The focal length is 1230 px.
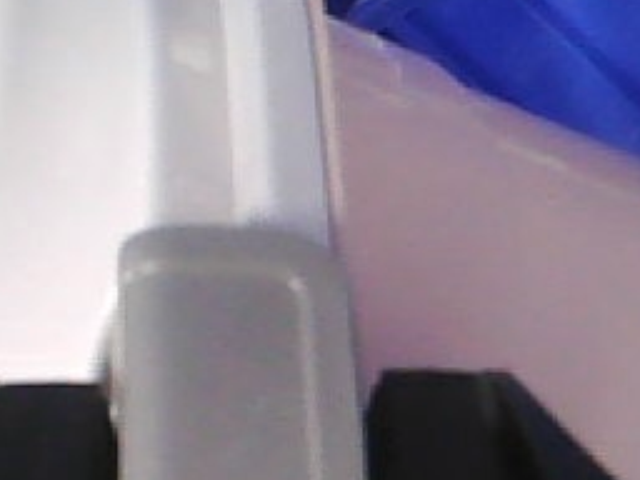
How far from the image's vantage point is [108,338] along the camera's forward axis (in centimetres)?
10.7

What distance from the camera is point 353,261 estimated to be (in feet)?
0.530

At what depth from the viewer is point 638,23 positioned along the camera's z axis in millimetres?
537

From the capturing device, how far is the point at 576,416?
177mm

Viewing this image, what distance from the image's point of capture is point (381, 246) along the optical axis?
165mm

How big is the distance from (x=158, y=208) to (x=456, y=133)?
0.253 feet

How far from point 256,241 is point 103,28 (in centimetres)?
4.6

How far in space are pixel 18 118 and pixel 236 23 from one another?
37mm

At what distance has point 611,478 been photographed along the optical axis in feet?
0.308

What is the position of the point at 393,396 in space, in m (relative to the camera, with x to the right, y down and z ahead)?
(0.006, 0.013, 0.104)

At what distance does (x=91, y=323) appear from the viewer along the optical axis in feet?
0.413

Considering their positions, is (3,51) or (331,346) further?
(3,51)

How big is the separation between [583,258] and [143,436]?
105 millimetres

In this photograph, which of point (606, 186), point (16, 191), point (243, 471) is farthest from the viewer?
point (606, 186)

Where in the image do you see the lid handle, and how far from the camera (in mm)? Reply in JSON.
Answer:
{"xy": [233, 366], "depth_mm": 98}

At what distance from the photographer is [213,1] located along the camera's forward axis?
13.2 cm

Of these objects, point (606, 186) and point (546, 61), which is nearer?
point (606, 186)

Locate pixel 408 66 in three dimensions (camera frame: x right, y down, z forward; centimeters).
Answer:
(1.4, -2.6, 18.7)
